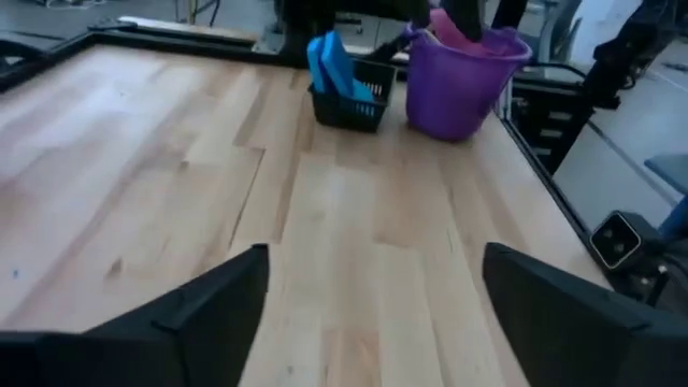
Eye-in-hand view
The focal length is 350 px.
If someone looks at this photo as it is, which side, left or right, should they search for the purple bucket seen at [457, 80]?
right

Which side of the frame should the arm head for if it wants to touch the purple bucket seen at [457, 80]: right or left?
right

